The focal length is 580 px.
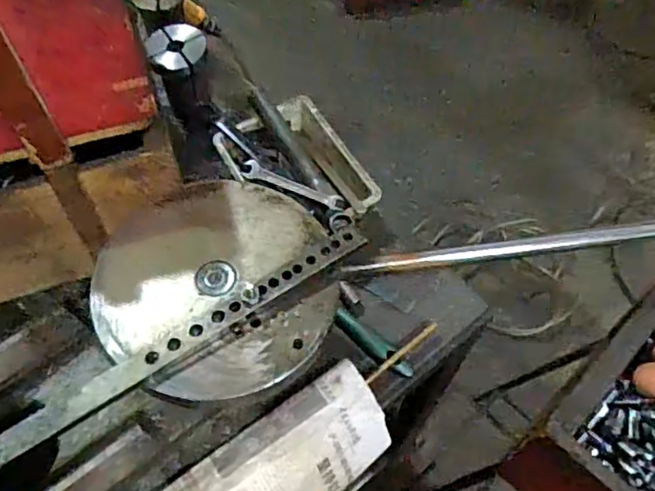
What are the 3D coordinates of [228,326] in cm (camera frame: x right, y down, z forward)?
(-7.3, 6.0, 42.6)

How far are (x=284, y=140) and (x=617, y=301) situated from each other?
1.11 meters

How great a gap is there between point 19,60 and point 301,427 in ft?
1.18

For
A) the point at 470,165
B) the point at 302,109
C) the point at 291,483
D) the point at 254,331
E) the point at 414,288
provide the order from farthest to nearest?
1. the point at 470,165
2. the point at 302,109
3. the point at 414,288
4. the point at 291,483
5. the point at 254,331

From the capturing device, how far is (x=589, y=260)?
1.45 m

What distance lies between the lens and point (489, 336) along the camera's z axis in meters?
1.39

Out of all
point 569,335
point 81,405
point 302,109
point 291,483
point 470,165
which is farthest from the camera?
point 470,165

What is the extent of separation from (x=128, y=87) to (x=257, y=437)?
309mm

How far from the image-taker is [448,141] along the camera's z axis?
166.5cm

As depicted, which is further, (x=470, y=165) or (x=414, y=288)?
(x=470, y=165)

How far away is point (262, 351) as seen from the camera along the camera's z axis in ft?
1.39

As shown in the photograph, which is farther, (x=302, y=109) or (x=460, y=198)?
(x=460, y=198)

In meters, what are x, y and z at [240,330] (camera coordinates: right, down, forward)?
(-0.064, 0.063, 0.429)

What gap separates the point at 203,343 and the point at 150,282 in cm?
6.6

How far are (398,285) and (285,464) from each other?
217mm

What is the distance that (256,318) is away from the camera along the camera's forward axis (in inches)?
17.13

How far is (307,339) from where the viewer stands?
0.43m

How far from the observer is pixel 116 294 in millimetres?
436

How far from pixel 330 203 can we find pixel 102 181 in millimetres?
228

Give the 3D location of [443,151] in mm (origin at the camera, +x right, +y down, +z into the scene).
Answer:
(328, -268, 1673)

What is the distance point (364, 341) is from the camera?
56.9 centimetres

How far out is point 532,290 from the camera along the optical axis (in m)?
1.43

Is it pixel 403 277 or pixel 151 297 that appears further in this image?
pixel 403 277
